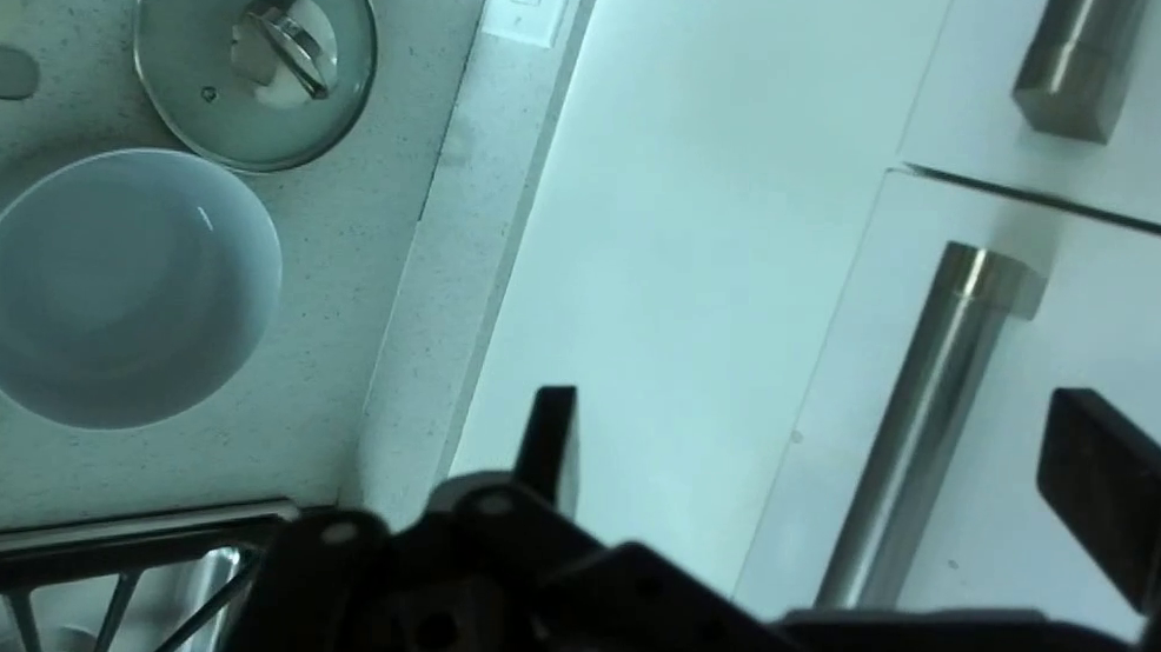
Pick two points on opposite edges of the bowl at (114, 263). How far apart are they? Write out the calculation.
Physical span ~ 16.7 cm
Edge pixels: (94, 155), (142, 425)
Span in pixels = sqrt((142 - 94)**2 + (425 - 155)**2) = 274 px
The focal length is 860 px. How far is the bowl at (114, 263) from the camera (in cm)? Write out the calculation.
Distance = focal length * physical span / span in pixels = 860 * 16.7 / 274 = 52.4 cm
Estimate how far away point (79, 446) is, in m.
0.575
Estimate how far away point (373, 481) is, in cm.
74.5
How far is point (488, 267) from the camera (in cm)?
69.8
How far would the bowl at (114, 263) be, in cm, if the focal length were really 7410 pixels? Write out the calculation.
Distance = focal length * physical span / span in pixels = 7410 * 16.7 / 274 = 451.6 cm
